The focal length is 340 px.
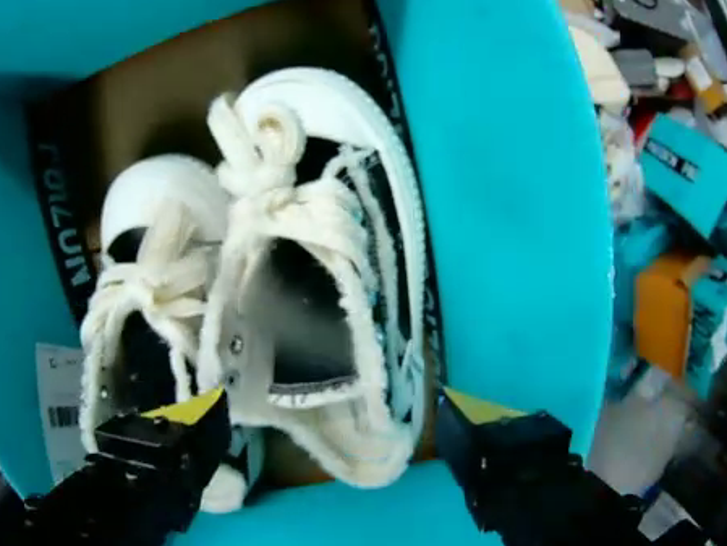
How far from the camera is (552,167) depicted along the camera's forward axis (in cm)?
9.6

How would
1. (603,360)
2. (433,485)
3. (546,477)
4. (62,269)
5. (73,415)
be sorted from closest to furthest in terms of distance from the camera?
(546,477) < (603,360) < (73,415) < (62,269) < (433,485)

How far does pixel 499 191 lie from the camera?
0.426ft

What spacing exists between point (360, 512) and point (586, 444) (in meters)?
0.201

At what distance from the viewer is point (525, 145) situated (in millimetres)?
106

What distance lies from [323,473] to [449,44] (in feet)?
1.046

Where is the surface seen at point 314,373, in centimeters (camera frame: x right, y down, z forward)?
(-2.5, 5.2, 17.2)

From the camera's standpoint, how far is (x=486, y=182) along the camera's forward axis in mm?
136

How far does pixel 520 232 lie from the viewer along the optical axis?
123mm

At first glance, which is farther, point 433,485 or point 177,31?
point 433,485

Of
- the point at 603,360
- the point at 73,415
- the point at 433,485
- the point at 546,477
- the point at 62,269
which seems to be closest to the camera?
the point at 546,477

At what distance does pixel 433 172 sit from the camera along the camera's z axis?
177mm

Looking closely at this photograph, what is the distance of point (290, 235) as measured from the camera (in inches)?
5.28

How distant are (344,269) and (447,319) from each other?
10.3 cm

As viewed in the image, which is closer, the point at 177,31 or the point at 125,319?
the point at 125,319

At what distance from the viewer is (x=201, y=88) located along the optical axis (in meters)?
0.189

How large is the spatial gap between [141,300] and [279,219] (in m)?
0.075

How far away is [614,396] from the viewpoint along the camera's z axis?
45.93 inches

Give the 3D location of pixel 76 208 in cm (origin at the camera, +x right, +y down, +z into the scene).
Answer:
(-21.6, -5.0, 19.0)

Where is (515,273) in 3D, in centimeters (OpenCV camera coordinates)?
(6.4, 0.0, 13.4)

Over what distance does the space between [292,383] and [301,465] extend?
142 mm

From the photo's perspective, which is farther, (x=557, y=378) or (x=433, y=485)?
(x=433, y=485)

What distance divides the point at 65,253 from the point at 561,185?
29.1 cm
